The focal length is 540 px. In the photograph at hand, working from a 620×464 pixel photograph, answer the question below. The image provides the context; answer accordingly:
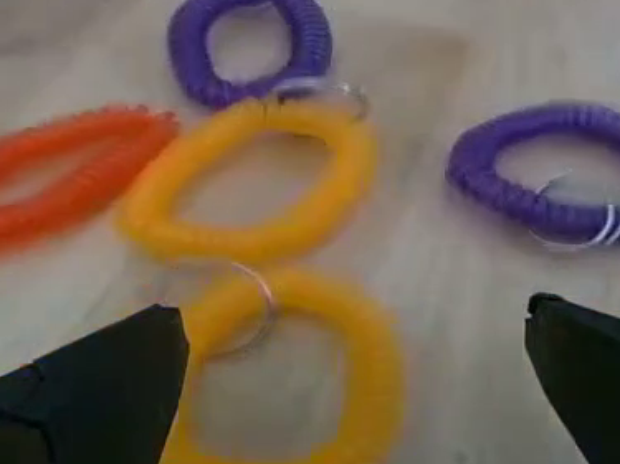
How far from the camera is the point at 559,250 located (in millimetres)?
147

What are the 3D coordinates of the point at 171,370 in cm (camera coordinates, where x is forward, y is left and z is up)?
(9.6, 2.5, -2.5)

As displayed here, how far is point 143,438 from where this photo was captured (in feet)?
0.277

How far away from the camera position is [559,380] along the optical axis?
0.095 metres

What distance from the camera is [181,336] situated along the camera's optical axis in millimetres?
102

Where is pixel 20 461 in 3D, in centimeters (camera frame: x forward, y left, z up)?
(5.5, 3.1, -2.5)

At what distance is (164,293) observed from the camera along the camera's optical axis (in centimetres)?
13.7

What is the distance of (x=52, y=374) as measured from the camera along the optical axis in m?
0.070

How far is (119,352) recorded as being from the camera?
3.10 inches

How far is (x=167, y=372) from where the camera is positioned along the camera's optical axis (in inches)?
3.69

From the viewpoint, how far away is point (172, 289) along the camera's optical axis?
137 millimetres
